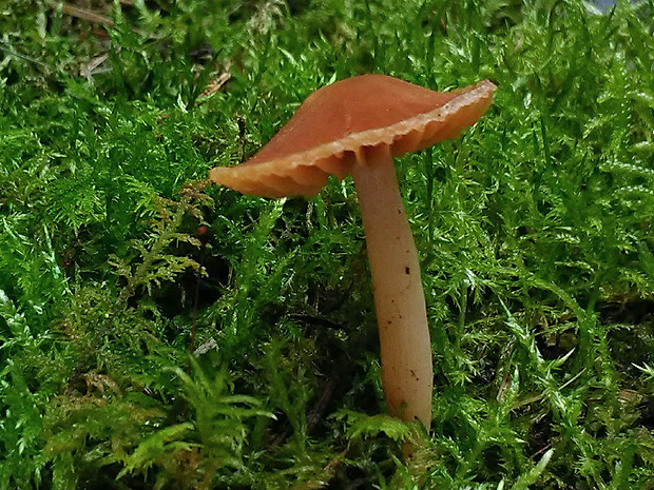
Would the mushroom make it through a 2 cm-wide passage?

nope

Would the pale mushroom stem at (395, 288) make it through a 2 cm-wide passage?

yep

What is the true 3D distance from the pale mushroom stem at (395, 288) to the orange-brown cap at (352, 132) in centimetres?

2.8 cm

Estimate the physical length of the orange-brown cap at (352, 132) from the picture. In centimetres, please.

4.0 cm

